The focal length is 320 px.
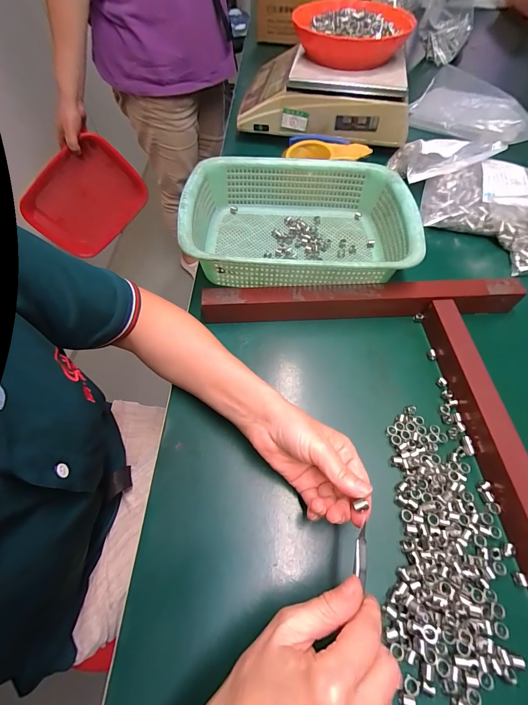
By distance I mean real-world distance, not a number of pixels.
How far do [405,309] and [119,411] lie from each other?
45.7cm

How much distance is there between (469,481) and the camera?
1.015 ft

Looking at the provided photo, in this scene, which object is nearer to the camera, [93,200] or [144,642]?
[144,642]

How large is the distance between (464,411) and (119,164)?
1.01 meters

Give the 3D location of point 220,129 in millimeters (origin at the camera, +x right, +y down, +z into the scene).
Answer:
(-148, -757, 1092)

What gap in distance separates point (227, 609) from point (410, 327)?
1.185 feet

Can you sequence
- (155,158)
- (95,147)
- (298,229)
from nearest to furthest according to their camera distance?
1. (298,229)
2. (95,147)
3. (155,158)

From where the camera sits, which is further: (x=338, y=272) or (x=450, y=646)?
(x=338, y=272)

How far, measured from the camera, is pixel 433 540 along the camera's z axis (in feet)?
0.92

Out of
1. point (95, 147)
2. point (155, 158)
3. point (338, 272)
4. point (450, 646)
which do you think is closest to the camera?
point (450, 646)

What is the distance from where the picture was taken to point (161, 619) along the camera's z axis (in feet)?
0.84

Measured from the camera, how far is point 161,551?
0.28 meters

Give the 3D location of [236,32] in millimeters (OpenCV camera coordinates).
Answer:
(-154, -1814, 1829)

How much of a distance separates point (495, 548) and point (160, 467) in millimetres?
312

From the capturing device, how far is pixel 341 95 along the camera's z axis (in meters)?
0.57

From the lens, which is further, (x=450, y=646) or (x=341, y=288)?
(x=341, y=288)

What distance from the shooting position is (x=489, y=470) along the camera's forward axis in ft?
1.03

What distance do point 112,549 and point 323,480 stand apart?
28.3 cm

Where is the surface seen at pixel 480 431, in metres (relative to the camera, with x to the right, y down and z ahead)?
(0.225, 0.081, 0.334)

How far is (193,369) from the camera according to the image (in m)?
0.33

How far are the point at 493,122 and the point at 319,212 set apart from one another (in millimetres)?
424

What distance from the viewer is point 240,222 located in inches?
19.94

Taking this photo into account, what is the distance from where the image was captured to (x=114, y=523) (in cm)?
39.6
